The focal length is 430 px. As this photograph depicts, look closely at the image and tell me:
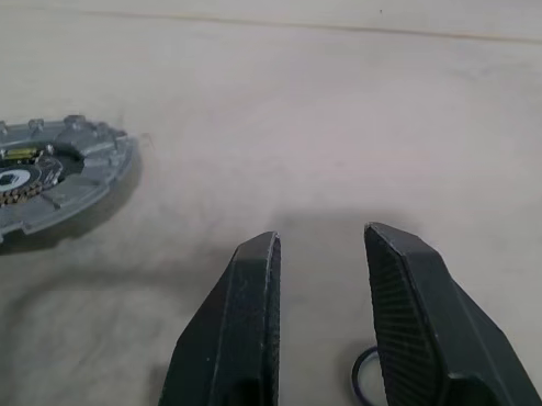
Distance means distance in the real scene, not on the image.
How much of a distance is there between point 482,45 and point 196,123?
13.9 centimetres

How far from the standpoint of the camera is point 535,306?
4.68 inches

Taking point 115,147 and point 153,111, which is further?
point 153,111

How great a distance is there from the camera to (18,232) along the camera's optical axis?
158mm

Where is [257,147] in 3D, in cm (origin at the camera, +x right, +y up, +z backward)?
(-0.5, 2.2, -17.4)

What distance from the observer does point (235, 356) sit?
0.06 meters

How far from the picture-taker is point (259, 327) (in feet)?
0.22

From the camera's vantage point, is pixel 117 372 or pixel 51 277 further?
pixel 51 277

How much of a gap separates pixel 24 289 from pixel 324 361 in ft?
0.33

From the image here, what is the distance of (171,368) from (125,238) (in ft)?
0.31

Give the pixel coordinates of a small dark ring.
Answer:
[369,380]

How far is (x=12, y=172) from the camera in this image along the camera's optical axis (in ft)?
0.53

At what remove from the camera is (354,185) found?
15.5 centimetres

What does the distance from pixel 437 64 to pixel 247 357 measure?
178 millimetres

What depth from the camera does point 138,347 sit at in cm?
12.5

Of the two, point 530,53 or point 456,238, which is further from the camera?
point 530,53

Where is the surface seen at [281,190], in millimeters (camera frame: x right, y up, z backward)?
(4, 4, -158)

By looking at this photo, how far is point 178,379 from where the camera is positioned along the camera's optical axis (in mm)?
62
